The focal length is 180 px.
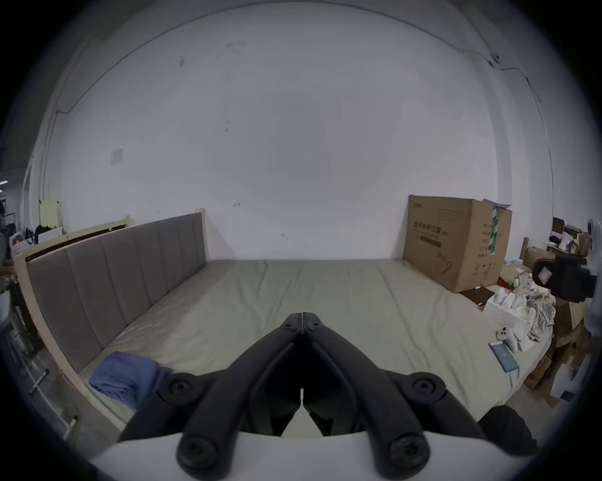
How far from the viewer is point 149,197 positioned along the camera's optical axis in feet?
3.618

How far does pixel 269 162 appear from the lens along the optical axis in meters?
1.106

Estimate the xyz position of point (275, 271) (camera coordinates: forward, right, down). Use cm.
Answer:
(104.2, -15.1, 17.9)

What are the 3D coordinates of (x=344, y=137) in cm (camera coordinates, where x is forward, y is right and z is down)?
(107.2, 29.9, -71.5)

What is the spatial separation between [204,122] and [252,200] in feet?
2.402

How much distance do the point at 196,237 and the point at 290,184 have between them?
0.713 meters

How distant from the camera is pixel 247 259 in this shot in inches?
49.43

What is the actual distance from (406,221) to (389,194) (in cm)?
25.8

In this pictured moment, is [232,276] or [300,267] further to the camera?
[300,267]

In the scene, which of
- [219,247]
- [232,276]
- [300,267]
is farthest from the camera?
[219,247]

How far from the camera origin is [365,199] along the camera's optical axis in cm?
117.9

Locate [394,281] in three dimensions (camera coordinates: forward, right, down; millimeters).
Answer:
(880, 515, 221)

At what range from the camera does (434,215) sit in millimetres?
901

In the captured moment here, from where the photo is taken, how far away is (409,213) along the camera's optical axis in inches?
46.94

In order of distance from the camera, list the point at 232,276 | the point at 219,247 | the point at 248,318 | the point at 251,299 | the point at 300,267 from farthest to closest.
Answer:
1. the point at 219,247
2. the point at 300,267
3. the point at 232,276
4. the point at 251,299
5. the point at 248,318

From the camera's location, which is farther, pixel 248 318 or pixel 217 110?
pixel 217 110

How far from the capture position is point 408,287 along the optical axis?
31.70 inches

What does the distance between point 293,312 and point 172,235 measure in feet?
2.379

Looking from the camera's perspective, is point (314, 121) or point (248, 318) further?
point (314, 121)

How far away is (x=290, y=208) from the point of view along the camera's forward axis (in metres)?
1.182

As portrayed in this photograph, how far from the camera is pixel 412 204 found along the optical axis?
45.13 inches

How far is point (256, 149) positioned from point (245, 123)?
216 mm

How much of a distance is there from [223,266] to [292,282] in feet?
1.682
